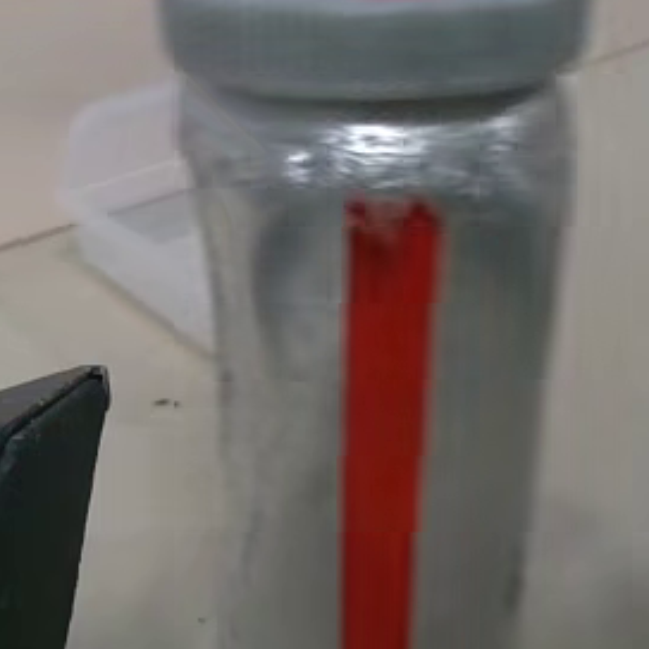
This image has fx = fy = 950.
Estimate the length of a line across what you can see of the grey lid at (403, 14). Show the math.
Physical size ≈ 4.5 cm
Endpoints: (161, 14), (588, 14)
Size in pixels = 588 − 161 = 427 px
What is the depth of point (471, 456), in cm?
11.8
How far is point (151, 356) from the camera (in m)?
0.24
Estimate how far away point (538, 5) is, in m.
0.09
